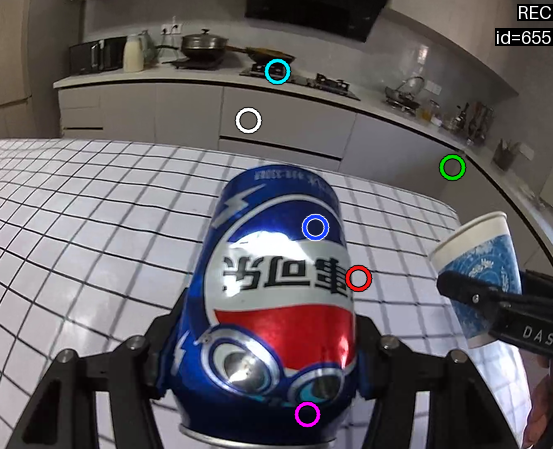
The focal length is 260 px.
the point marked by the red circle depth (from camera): 24 centimeters.
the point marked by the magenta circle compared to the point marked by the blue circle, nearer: The point marked by the magenta circle.
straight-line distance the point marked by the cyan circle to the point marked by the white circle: 40 centimeters.
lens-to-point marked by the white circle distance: 136 centimeters.
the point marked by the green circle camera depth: 145 centimeters.
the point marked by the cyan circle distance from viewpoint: 138 centimeters.
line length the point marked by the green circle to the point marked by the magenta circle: 192 centimeters.
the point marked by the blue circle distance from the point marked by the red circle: 17 centimeters.
